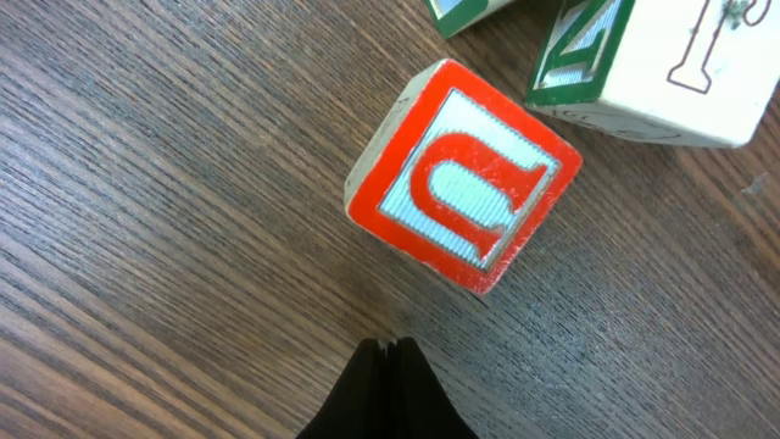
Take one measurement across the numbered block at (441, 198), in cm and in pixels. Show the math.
Real size: about 3.0 cm
Opposite edges: (404, 251), (511, 101)
Size in the image = sqrt((511 - 404)^2 + (251 - 101)^2) = 184 px
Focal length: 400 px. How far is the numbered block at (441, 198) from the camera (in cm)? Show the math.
Depth = focal length * real size / size in the image = 400 * 3.0 / 184 = 6.5 cm
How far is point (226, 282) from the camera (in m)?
0.096
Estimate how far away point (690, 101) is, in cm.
6.6
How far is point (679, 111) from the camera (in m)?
0.066
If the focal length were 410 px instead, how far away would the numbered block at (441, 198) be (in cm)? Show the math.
Depth = focal length * real size / size in the image = 410 * 3.0 / 184 = 6.7 cm
